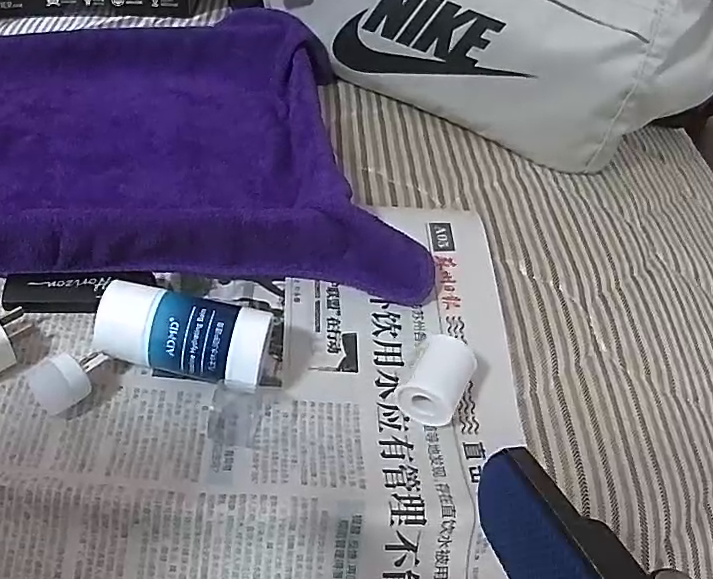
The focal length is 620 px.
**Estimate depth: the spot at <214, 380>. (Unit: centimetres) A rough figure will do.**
27

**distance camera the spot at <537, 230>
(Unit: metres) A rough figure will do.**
0.38

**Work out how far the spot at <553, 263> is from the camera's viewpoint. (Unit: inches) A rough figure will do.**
14

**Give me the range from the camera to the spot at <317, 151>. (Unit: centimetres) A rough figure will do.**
34

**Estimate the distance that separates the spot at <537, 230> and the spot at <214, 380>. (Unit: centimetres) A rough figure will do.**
23

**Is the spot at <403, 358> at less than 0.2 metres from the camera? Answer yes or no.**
No.

